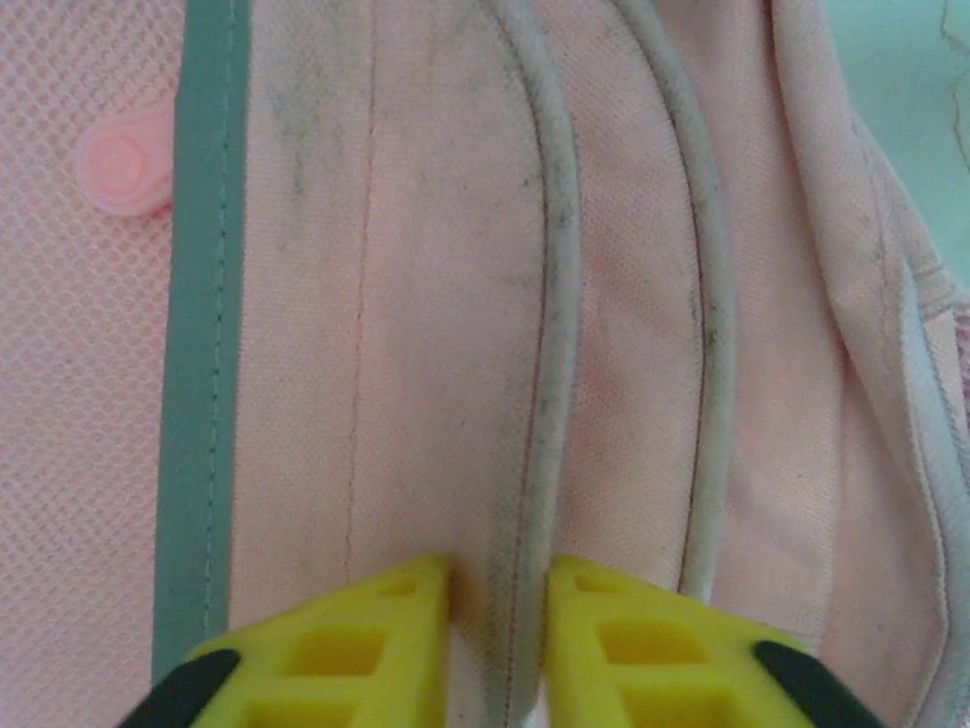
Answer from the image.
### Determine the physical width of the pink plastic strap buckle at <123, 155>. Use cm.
~1.5cm

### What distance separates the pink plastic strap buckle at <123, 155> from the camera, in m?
~0.089m

